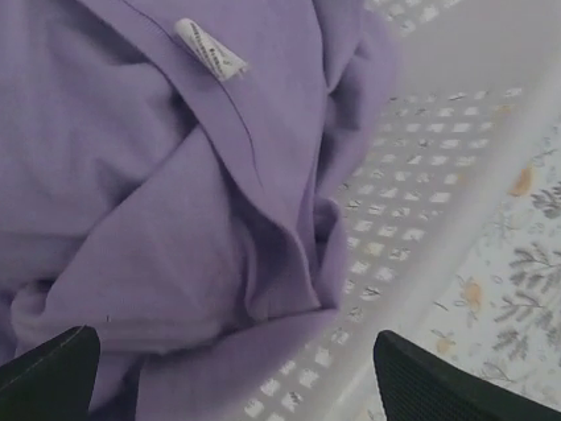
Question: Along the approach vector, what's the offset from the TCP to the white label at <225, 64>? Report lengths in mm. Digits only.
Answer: 93

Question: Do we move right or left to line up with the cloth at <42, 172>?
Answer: left

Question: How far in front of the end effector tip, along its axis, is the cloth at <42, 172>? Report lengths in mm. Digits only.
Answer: 52

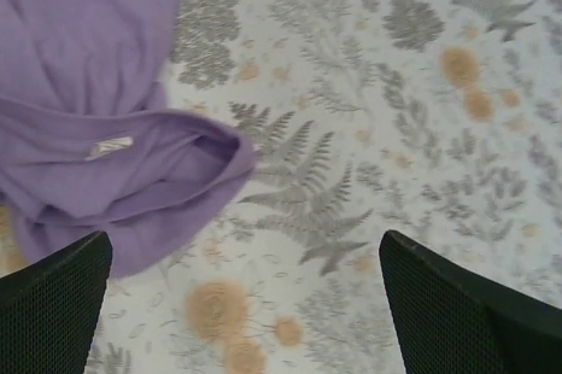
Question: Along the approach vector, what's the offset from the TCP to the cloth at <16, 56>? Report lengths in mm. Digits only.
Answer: 154

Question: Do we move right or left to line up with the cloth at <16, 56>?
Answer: left

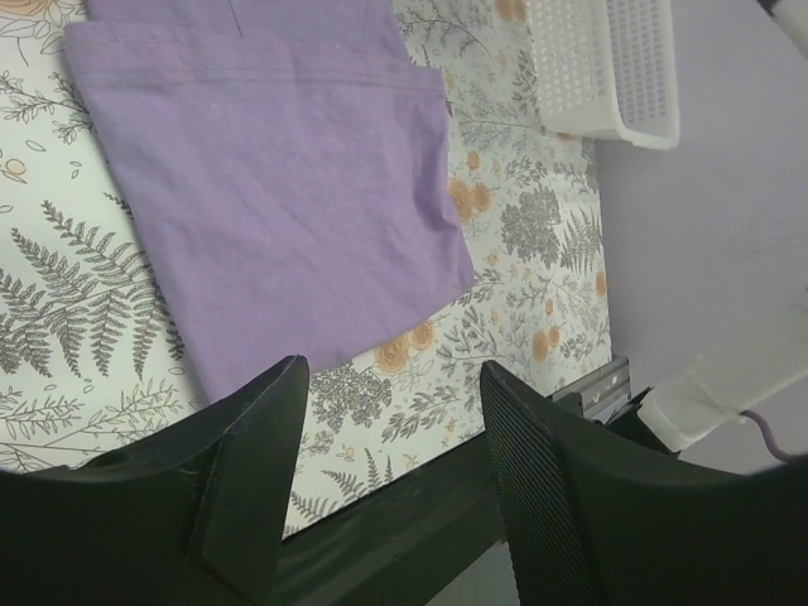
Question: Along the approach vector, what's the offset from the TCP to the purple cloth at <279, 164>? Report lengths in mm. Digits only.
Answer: 211

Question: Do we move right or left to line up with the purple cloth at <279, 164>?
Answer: left

